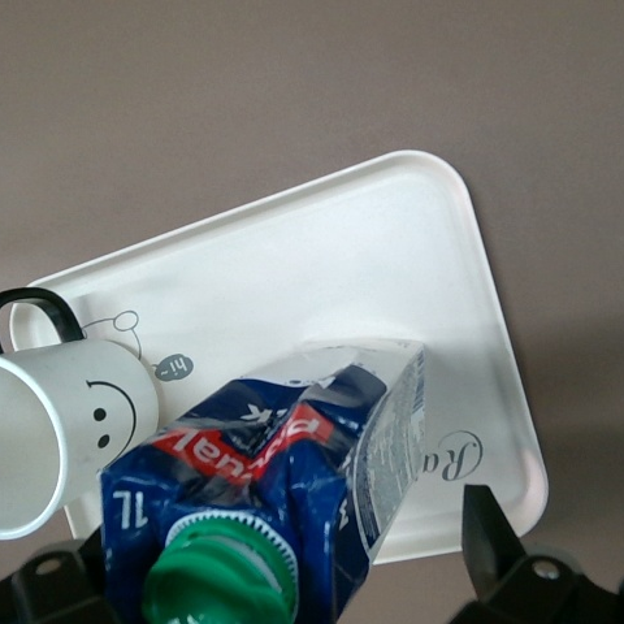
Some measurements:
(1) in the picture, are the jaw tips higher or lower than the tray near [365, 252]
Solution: lower
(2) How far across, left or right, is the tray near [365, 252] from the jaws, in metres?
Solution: right: 0.019 m
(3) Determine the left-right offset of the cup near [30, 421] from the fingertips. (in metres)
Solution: left: 0.184 m
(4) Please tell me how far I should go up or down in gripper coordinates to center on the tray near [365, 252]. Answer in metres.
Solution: up: 0.080 m
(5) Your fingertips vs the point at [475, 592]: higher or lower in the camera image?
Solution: higher
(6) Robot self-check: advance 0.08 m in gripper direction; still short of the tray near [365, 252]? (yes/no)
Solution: yes
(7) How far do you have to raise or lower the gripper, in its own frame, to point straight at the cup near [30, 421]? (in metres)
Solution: down: 0.022 m
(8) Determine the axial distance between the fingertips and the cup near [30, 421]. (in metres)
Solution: 0.139 m
